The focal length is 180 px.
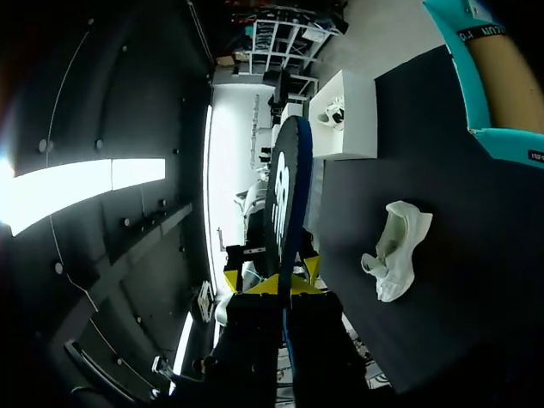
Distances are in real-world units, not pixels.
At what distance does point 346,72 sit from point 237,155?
4454 millimetres

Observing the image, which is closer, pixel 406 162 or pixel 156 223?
pixel 406 162

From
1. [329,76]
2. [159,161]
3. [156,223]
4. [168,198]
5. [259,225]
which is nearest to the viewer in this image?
[259,225]

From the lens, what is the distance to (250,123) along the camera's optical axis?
4.48 metres

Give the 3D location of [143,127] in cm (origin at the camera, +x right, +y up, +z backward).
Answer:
(-252.5, 148.2, -260.9)

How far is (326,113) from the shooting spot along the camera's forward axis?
0.74 m

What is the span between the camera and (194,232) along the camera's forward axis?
5.01 meters

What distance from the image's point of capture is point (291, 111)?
1444 mm

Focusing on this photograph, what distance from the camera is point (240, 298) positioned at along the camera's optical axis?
82 mm

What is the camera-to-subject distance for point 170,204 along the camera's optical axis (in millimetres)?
4249

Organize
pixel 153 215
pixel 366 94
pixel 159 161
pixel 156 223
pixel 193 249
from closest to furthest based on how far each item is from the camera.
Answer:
1. pixel 366 94
2. pixel 159 161
3. pixel 156 223
4. pixel 153 215
5. pixel 193 249

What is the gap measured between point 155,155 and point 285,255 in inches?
167.75

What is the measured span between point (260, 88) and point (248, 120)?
3.328ft

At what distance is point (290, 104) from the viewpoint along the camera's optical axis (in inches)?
56.33

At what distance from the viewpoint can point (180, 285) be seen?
4360 mm

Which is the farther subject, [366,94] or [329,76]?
[329,76]

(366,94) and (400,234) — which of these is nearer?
(400,234)

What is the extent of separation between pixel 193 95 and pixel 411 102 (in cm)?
537.8

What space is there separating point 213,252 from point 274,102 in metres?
4.49

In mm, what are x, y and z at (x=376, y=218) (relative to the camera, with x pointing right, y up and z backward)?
(344, -47, -523)

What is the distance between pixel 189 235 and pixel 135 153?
122.57 inches

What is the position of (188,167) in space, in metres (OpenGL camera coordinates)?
(-2.331, 1.031, -4.587)

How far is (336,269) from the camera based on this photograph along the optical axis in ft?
2.63
